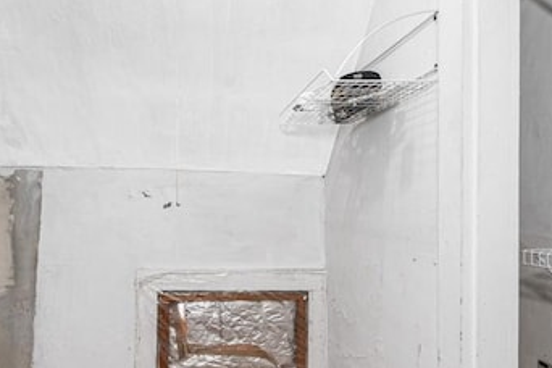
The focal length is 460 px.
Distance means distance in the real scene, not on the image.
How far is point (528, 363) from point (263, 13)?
132 centimetres

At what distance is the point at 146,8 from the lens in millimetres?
1364

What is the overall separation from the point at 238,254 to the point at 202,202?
242 millimetres

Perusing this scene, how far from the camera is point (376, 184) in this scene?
1.35 m

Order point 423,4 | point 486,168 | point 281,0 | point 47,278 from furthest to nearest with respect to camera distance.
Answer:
point 47,278, point 281,0, point 423,4, point 486,168

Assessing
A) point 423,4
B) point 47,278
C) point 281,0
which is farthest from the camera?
point 47,278

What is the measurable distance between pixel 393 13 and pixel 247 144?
2.18 feet

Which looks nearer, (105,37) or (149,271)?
(105,37)

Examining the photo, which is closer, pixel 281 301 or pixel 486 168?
pixel 486 168

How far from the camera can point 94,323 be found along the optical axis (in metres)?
1.66

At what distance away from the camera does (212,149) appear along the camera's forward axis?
1.71m

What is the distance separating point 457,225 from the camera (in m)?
0.94

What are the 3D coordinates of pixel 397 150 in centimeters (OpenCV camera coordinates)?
(31, -8, 123)

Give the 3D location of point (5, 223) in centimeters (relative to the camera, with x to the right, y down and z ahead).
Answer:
(-98, 15, 163)

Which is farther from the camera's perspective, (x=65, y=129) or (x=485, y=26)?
(x=65, y=129)

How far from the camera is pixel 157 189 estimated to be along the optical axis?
5.72 feet

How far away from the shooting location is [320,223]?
184 centimetres

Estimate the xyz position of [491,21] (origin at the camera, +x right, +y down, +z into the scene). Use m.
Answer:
(0.41, -0.30, 0.93)

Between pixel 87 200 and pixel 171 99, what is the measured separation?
51cm

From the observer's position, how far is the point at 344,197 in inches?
63.3

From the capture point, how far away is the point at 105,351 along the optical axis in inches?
65.2

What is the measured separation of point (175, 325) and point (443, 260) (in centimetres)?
109

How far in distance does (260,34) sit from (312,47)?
0.17m
